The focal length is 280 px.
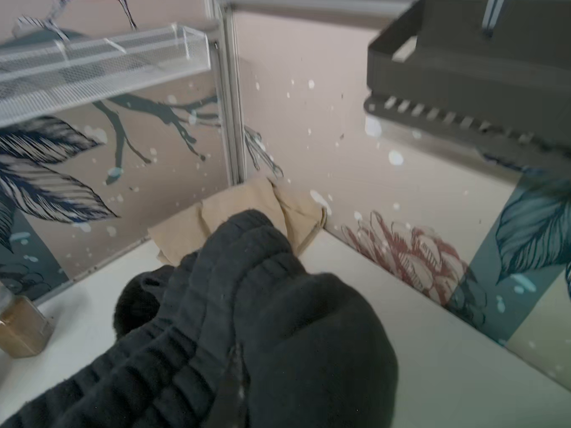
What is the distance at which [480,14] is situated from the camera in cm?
28.4

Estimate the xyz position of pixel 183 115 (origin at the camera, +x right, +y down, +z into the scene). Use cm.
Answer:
(-23.2, -20.9, 61.1)

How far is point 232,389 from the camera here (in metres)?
0.067

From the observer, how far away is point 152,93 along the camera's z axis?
1.772ft

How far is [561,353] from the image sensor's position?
0.440 meters

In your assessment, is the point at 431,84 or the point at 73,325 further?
the point at 73,325

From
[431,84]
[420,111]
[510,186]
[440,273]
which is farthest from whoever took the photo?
[440,273]

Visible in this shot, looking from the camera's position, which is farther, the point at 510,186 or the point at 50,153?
the point at 50,153

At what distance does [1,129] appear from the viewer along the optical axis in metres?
0.394

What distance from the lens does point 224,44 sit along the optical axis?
582mm

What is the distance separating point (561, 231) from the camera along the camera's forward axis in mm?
378

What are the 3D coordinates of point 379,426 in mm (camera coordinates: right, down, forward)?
(25, 55, 84)

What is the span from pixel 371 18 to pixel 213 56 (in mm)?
342

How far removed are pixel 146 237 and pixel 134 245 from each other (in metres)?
0.033

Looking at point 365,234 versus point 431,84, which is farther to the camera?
point 365,234

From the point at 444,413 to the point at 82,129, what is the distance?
2.297 ft

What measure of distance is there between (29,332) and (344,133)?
592mm

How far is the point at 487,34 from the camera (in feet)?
0.954

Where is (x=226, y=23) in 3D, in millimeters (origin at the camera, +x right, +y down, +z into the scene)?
(-124, -373, 560)

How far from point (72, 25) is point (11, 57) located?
107 millimetres

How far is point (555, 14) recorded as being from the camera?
254 mm

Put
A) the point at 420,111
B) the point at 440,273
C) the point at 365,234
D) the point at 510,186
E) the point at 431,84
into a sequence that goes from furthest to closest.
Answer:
the point at 365,234, the point at 440,273, the point at 510,186, the point at 420,111, the point at 431,84

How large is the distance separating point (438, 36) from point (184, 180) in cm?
57.3
